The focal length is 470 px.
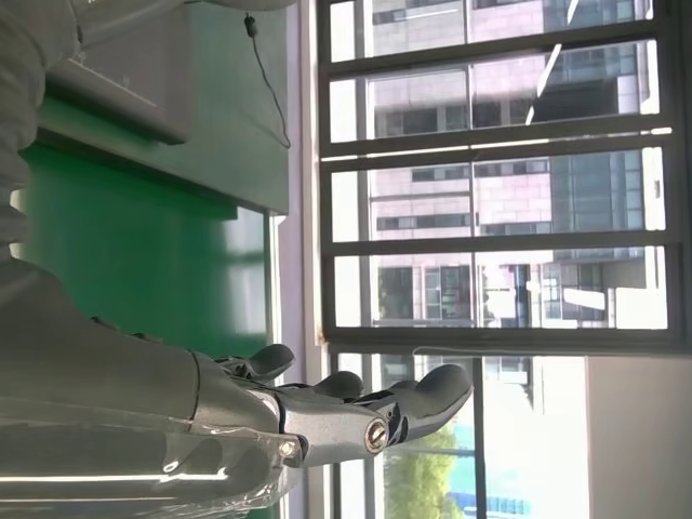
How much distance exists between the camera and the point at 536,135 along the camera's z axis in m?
2.614

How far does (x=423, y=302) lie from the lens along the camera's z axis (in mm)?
2737

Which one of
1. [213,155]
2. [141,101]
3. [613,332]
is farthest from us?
[613,332]

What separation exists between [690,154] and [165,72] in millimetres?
2749

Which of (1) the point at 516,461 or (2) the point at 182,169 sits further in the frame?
(1) the point at 516,461

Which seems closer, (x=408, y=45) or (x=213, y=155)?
(x=213, y=155)

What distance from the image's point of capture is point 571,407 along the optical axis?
236.6cm

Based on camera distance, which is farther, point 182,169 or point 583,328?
point 583,328

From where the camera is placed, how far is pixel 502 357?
252.4 centimetres

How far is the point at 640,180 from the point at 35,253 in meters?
2.766

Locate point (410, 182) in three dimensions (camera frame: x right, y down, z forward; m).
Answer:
(0.389, -0.467, 2.826)

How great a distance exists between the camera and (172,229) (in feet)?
1.774

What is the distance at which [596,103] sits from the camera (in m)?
2.540

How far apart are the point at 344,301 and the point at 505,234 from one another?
3.376ft

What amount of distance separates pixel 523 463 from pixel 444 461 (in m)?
0.417

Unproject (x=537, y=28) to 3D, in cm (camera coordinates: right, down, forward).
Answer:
(111.0, -133.6, 268.8)

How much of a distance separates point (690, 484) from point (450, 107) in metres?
2.263

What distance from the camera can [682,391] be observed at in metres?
2.120

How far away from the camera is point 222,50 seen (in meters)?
0.577

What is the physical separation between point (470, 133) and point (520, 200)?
19.24 inches

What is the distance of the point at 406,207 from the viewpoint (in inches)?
111.10

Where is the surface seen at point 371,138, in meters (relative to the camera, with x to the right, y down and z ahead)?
(0.159, -0.758, 2.939)

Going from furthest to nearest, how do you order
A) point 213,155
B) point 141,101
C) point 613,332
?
point 613,332
point 213,155
point 141,101
